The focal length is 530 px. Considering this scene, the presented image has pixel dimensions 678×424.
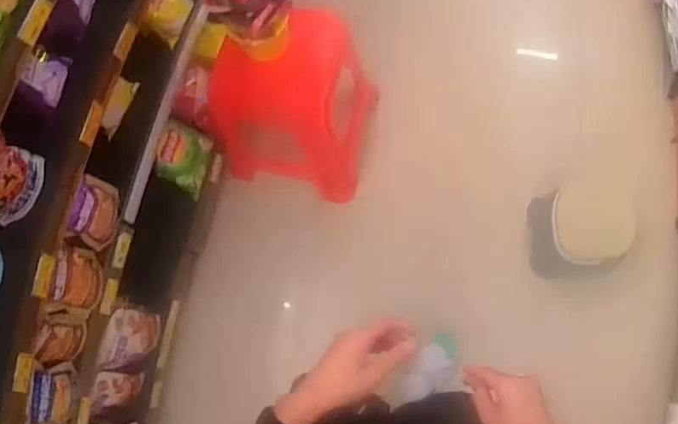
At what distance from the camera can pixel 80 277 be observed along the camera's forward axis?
108.8 cm

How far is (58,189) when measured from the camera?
3.175 ft

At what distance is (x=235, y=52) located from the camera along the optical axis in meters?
1.227

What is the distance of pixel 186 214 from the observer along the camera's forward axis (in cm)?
151.3

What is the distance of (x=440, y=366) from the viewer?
1380mm

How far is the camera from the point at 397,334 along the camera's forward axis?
559 mm

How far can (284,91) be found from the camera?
1.271 meters

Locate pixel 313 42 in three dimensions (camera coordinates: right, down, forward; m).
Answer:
(-0.066, -0.410, 1.232)

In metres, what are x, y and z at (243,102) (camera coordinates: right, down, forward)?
(-0.245, -0.273, 1.306)

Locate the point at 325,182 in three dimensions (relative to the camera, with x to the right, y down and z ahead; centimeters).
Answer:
(-3.9, -8.2, 147.9)

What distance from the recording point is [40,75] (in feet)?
3.034

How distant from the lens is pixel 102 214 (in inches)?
43.65
